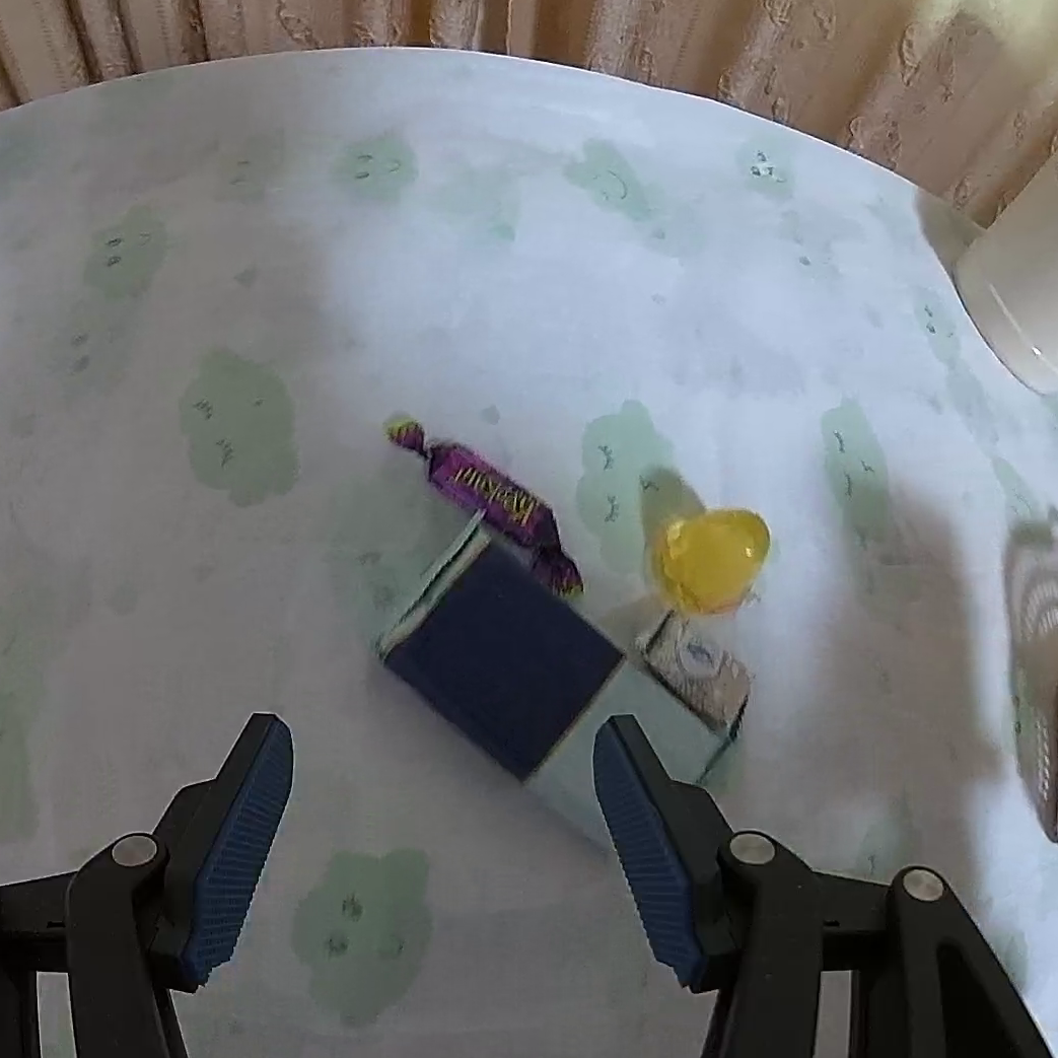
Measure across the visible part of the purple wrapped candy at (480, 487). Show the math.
True size ≈ 8.8 cm
Edge pixels: (402, 418), (579, 574)
Size in pixels = √((579 − 402)² + (574 − 418)²) = 236 px
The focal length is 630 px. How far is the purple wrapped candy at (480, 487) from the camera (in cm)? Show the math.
Distance = focal length × true size / size in pixels = 630 × 8.8 / 236 = 23.5 cm
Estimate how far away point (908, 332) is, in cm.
27.7
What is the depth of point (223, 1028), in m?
0.17
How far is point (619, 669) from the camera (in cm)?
19.8
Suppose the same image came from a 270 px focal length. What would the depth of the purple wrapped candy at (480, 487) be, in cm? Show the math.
Distance = focal length × true size / size in pixels = 270 × 8.8 / 236 = 10.1 cm
